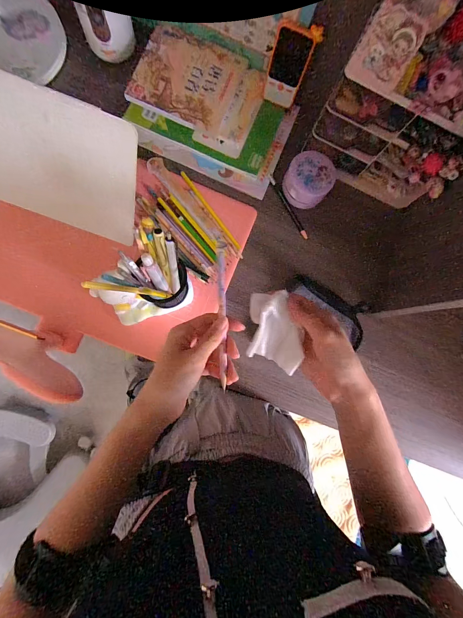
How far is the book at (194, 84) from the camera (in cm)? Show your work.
Edges: (138, 62), (255, 118)
Real size: about 23.4 cm
Apparent size = sqrt((255 - 138)^2 + (118 - 62)^2) = 130 px
Focal length: about 280 px
Distance = focal length * real size / apparent size = 280 * 23.4 / 130 = 50.4 cm
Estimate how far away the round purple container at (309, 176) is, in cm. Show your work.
Edges: (308, 150), (308, 209)
Real size: about 10.9 cm
Apparent size = 209 - 150 = 59 px
Distance = focal length * real size / apparent size = 280 * 10.9 / 59 = 51.7 cm
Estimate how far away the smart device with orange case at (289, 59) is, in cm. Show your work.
Edges: (313, 25), (285, 108)
Real size: about 14.9 cm
Apparent size = sqrt((313 - 285)^2 + (108 - 25)^2) = 88 px
Distance = focal length * real size / apparent size = 280 * 14.9 / 88 = 47.4 cm
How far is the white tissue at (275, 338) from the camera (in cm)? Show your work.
Edges: (286, 290), (286, 373)
Real size: about 9.0 cm
Apparent size = 373 - 290 = 83 px
Distance = focal length * real size / apparent size = 280 * 9.0 / 83 = 30.4 cm
